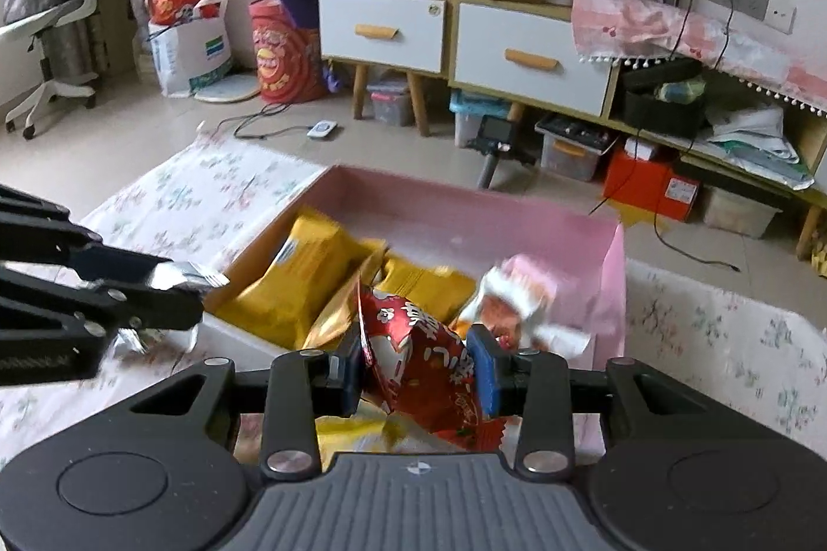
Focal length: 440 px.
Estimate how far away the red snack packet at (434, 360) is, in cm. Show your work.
Real size ~ 2.8 cm
Edge pixels: (399, 411), (454, 332)
Apparent size = sqrt((454 - 399)**2 + (411 - 332)**2) = 96 px
Distance = focal length * real size / apparent size = 440 * 2.8 / 96 = 12.8 cm
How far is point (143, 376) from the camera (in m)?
0.25
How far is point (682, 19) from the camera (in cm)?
74.6
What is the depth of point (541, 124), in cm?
100.3
